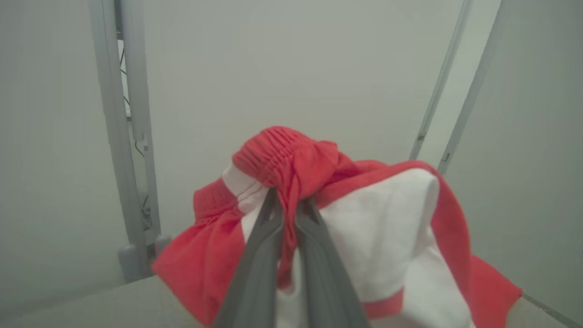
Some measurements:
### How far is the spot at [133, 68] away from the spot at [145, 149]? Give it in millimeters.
154

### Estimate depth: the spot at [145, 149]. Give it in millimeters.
466

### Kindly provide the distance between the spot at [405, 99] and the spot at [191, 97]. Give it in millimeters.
725

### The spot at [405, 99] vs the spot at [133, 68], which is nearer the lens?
spot at [133, 68]

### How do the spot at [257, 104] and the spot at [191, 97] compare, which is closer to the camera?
spot at [191, 97]

